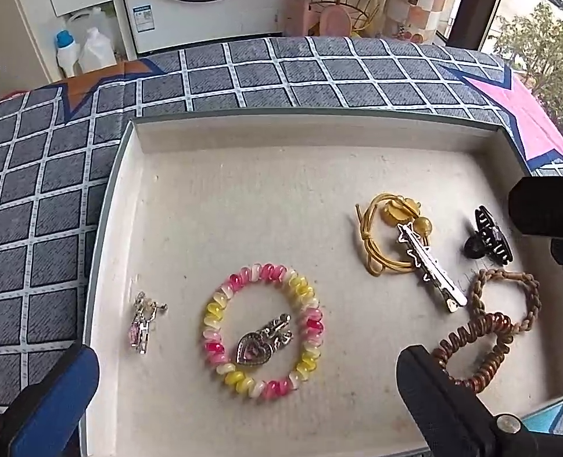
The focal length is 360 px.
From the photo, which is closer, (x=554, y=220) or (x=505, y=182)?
(x=554, y=220)

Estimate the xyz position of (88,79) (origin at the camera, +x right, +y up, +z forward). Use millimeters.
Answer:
(-187, 151, 296)

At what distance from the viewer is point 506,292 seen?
8.13 inches

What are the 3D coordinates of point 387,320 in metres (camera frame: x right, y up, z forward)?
(0.061, -0.051, 0.193)

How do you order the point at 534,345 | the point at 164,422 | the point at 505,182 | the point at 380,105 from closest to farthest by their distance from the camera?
the point at 164,422
the point at 534,345
the point at 505,182
the point at 380,105

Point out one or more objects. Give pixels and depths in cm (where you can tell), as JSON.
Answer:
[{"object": "shallow white tray", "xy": [126, 207], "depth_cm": 21.3}, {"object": "pink-and-yellow beaded bracelet", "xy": [262, 332]}]

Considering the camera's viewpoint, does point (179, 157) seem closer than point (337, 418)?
No

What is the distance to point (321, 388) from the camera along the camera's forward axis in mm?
172

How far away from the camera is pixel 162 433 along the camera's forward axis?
0.505 ft

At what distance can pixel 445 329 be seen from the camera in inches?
7.54

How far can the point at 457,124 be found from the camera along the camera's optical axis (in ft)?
0.817

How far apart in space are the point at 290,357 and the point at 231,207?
3.98 inches

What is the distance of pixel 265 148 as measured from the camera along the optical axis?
0.254m

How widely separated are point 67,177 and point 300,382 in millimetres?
220

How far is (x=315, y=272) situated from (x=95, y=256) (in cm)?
12.2

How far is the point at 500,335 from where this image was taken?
17.9 centimetres

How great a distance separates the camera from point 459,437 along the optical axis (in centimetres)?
6.4

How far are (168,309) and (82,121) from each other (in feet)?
0.645
